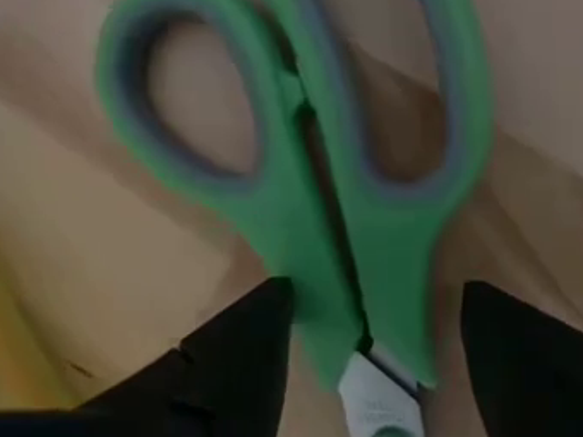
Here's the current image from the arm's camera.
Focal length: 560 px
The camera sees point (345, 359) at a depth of 112 millimetres.
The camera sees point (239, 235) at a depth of 121 millimetres.
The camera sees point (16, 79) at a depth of 130 millimetres.
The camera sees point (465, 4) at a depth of 93 millimetres.
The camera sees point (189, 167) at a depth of 115 millimetres.
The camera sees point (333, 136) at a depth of 102 millimetres.
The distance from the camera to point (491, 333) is 88 millimetres.
